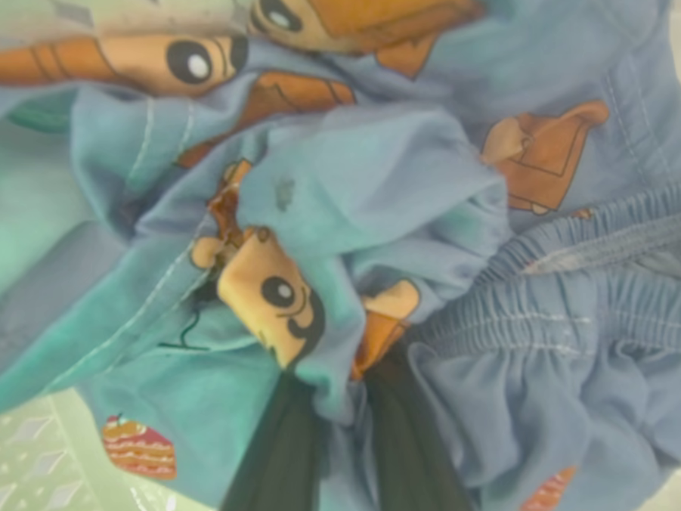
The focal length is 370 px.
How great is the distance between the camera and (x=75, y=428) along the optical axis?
0.134 m

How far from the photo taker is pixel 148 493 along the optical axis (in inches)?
5.76

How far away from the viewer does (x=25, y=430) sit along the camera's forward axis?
12.2cm

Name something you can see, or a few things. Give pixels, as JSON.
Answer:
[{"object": "elastic waistband", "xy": [630, 236]}]

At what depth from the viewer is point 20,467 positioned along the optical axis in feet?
0.393

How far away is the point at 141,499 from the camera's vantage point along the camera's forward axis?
145mm

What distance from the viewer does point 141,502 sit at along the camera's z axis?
14.5 centimetres

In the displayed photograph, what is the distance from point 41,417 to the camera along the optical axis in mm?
127

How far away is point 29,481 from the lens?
12.2 centimetres
